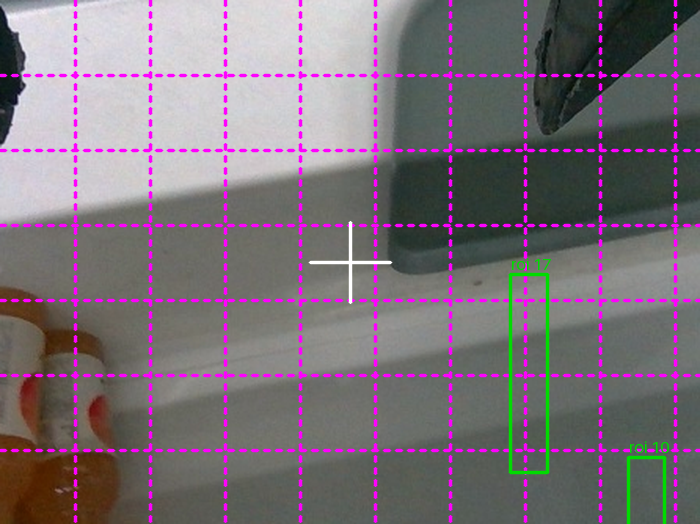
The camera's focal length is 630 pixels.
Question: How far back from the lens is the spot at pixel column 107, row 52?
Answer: 29.2 cm

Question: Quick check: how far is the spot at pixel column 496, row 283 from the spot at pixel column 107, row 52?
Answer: 38.2 cm

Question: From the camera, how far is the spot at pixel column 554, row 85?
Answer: 9.1 cm

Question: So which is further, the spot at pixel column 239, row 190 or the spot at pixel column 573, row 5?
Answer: The spot at pixel column 239, row 190

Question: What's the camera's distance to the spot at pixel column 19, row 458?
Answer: 38.0 cm

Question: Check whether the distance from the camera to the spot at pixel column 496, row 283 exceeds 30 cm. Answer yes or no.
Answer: Yes

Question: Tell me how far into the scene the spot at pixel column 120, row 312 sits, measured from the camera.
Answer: 48.4 cm

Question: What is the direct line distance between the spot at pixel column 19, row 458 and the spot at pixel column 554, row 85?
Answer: 39.8 cm

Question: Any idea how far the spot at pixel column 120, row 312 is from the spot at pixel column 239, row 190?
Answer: 16.3 cm

